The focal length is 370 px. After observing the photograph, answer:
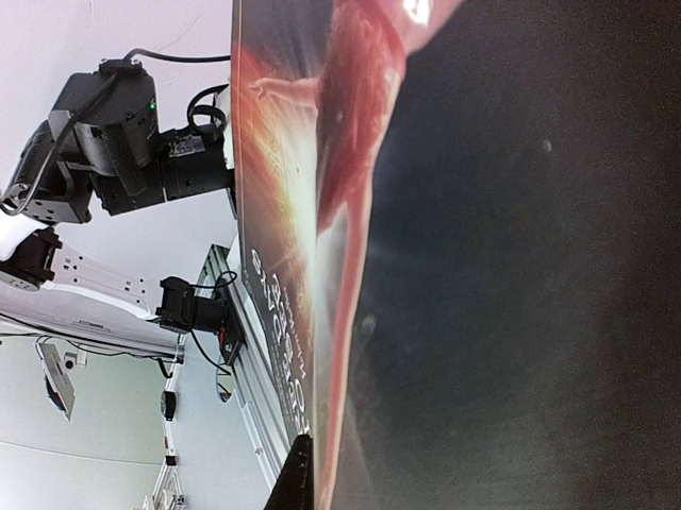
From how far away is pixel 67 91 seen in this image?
171mm

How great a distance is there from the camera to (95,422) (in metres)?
1.450

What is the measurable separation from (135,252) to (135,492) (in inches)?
62.34

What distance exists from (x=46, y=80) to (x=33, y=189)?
0.495 metres

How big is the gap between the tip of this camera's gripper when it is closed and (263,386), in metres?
0.442

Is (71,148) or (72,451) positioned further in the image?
(72,451)

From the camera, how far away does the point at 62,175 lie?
0.217 m

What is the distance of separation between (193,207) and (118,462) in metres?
1.625

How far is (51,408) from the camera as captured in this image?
4.385 ft

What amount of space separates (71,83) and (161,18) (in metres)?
0.502

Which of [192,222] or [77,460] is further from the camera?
[77,460]

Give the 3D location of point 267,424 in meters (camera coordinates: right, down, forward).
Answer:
(-0.090, 0.233, 0.467)

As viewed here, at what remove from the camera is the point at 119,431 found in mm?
1512

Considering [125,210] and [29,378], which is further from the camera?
[29,378]

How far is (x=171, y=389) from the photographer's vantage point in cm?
91.8

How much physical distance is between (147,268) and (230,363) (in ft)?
1.110

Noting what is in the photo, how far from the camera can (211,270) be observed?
2.596ft

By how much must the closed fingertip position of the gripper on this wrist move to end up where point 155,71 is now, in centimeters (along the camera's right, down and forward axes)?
(-33.2, -39.5, 47.6)

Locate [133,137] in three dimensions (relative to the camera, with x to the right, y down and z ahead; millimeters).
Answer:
(-125, -74, 199)

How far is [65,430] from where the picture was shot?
53.27 inches

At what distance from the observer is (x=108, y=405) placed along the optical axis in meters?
1.498

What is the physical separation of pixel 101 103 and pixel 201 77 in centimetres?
51.4

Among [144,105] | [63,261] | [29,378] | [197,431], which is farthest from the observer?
[29,378]

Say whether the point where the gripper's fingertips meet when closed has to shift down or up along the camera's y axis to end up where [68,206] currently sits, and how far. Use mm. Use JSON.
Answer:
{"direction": "up", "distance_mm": 88}

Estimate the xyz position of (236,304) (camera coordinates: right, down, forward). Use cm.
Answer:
(-17.3, 8.7, 64.2)

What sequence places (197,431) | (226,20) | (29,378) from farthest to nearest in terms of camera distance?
(29,378) → (197,431) → (226,20)
